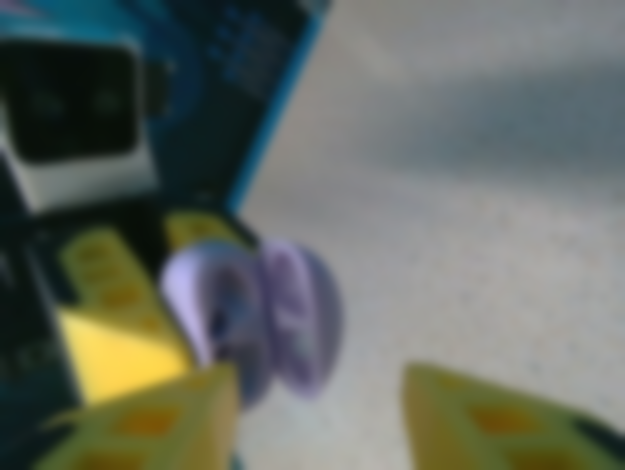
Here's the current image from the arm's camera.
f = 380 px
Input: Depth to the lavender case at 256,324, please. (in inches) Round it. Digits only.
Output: 4
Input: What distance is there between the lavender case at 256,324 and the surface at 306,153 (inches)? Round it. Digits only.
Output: 19
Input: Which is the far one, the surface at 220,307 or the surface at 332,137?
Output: surface at 332,137
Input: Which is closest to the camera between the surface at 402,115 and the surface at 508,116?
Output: surface at 508,116
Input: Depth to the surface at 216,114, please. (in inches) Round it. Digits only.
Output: 27
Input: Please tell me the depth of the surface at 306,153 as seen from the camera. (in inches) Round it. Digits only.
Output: 22
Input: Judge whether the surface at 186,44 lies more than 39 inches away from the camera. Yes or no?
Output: No.
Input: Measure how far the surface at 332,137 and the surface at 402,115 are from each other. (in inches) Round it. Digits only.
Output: 5
